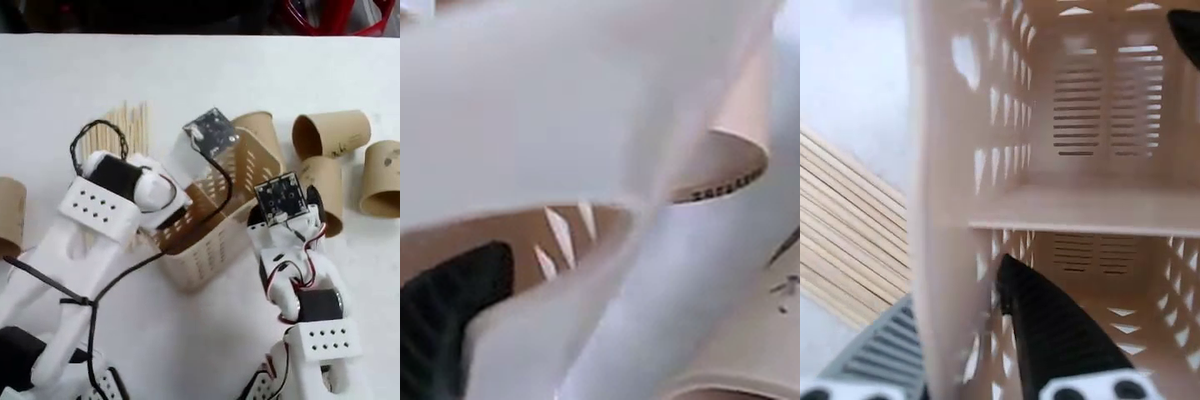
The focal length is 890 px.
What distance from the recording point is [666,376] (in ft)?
0.723

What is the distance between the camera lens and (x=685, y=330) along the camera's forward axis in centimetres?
22.7

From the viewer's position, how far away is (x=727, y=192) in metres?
0.245

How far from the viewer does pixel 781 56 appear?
0.273 meters

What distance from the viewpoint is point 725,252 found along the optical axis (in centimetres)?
24.0
